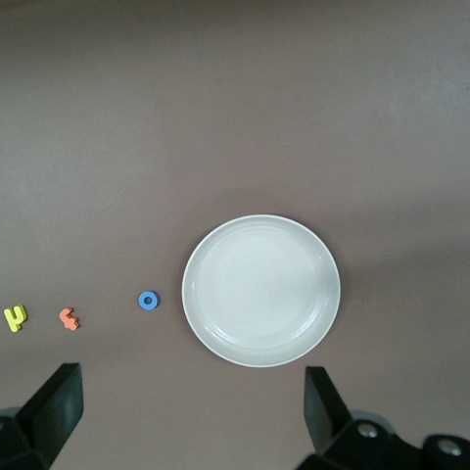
**Quick check: fingertips to the beige plate near column 261, row 289, along the approach axis, how far?
(A) 0.154 m (B) 0.328 m**
B

**Am I to the right of the beige plate near column 261, row 289, meaning I should slide left?
(A) Yes (B) No**
B

